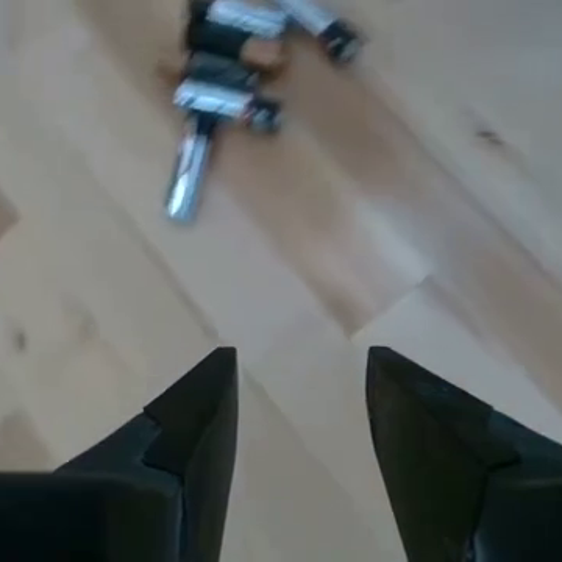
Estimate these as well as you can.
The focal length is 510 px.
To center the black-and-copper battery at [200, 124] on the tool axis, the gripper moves 3.4 cm to the left and 4.4 cm up.
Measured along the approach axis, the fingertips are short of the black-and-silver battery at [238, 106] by 14.5 cm.
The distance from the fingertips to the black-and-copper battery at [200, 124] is 15.7 cm.
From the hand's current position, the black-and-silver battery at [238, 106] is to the left.
